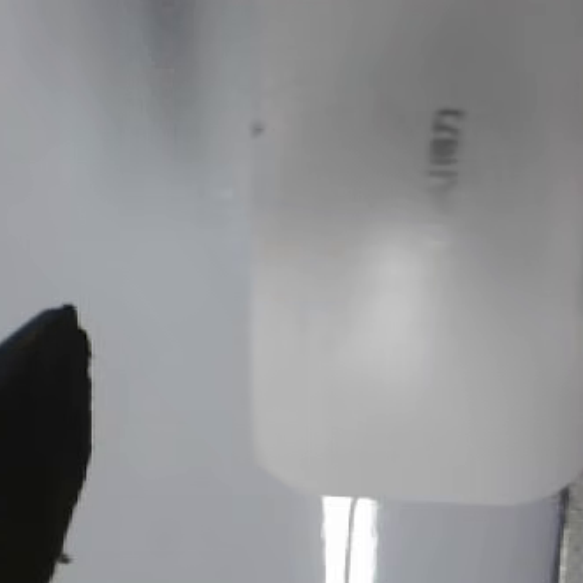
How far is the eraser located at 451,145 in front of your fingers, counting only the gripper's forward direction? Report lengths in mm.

38 mm

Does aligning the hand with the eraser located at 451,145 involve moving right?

Yes

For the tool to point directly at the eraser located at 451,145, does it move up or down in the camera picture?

Up

